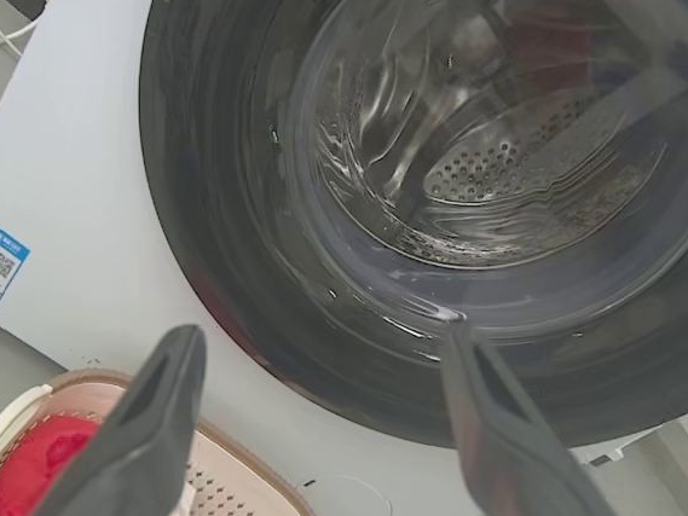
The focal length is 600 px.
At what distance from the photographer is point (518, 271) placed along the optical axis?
0.530m

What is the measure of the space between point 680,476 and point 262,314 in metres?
1.678

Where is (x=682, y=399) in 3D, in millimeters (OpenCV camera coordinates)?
(261, 109, 447)

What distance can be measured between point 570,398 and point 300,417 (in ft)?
0.868

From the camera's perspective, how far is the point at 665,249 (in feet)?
1.445

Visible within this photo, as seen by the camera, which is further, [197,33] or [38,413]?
[38,413]

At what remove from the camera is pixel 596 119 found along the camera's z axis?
44.1cm

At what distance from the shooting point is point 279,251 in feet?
1.537

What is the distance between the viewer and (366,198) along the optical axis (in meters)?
0.519

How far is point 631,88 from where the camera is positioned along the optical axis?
41.5 cm

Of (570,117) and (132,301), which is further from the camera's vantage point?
(132,301)

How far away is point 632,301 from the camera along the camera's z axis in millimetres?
451

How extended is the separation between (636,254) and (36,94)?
0.481 meters

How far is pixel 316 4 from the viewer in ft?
1.299

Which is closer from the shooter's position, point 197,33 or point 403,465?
point 197,33

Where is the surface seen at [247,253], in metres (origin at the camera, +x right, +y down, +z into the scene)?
(-0.075, -0.003, 0.463)

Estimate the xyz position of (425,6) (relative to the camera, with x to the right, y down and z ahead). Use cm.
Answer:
(5.5, -17.2, 41.8)

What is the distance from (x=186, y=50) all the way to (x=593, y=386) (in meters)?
0.390

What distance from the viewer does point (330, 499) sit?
0.667 metres

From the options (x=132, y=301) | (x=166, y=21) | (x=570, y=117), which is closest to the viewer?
(x=166, y=21)

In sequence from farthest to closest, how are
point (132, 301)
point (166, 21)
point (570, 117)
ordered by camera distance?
point (132, 301) → point (570, 117) → point (166, 21)

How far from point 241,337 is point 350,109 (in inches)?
8.05

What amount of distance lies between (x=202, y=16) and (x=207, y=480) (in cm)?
40.3
